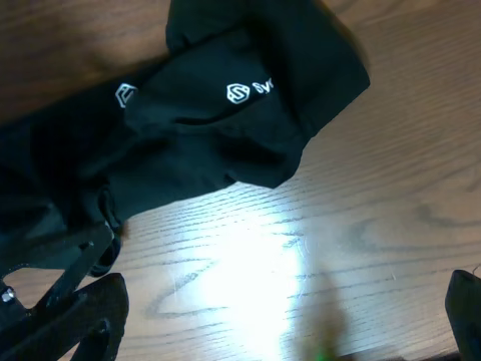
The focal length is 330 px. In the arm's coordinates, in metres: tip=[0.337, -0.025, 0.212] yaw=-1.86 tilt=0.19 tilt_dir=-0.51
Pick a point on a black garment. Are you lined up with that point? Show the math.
Black garment: at (93, 161)
Where the gripper would land: (275, 163)
Offset right in the image ≈ -0.158 m
Offset up in the image ≈ 0.003 m
Image right, in the arm's axes = (cos(yaw), sin(yaw)) = (cos(-1.86), sin(-1.86)) = (-0.285, -0.958)
Image up, in the arm's axes = (-sin(yaw), cos(yaw)) = (0.958, -0.285)
Move = offset right × image right + offset up × image up = -0.158 × (-0.285, -0.958) + 0.003 × (0.958, -0.285) = (0.048, 0.151) m
New position = tip + move = (0.337, -0.025) + (0.048, 0.151) = (0.385, 0.126) m
Distance to move = √(0.048² + 0.151²) = 0.158 m
Lined up (within 0.02 m)? 0.158 ≥ 0.02, so no
